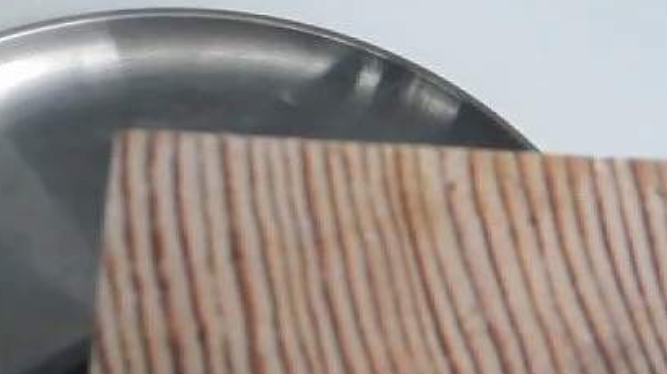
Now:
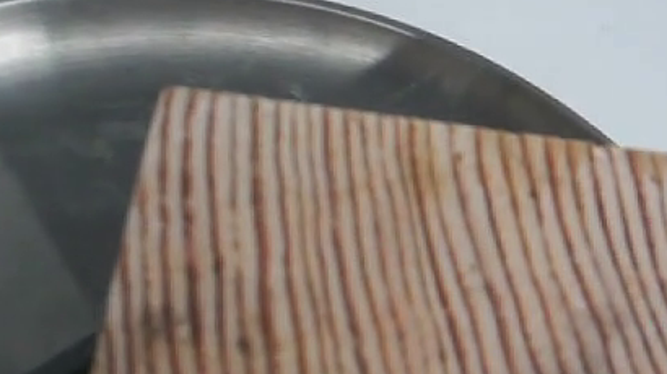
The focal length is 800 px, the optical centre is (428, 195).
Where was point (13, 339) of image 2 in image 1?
[56, 278]
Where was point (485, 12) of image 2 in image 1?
[436, 26]
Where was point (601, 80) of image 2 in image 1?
[528, 87]
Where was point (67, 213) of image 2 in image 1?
[94, 186]
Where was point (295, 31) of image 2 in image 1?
[274, 44]
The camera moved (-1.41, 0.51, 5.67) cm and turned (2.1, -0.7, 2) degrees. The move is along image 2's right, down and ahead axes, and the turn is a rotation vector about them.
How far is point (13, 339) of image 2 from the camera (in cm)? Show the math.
Same point in image 1: (56, 278)
Lens distortion: small
Without the rotation = (56, 278) rotated by (-2.1, 0.7, -2) degrees = (70, 320)
Shift in x = 70 - 13 = 57 px
Pixels from centre = 70 - 428 = -358 px
Depth = (focal length * move right - pixels from centre * move ahead) / shift = (800 * (-1.41) - (-358) * 5.67) / 57 = (-1128 - (-2029.86)) / 57 = 901.86 / 57 = 15.8 cm
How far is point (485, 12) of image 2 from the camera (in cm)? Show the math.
Same point in image 1: (436, 26)
Lens distortion: small
Without the rotation = (436, 26) rotated by (-2.1, 0.7, -2) degrees = (440, 56)
Shift in x = 440 - 485 = -45 px
Pixels from centre = 440 - 428 = 12 px
Depth = (focal length * move right - pixels from centre * move ahead) / shift = (800 * (-1.41) - 12 * 5.67) / (-45) = (-1128 - 68.04) / (-45) = -1196.04 / (-45) = 26.6 cm
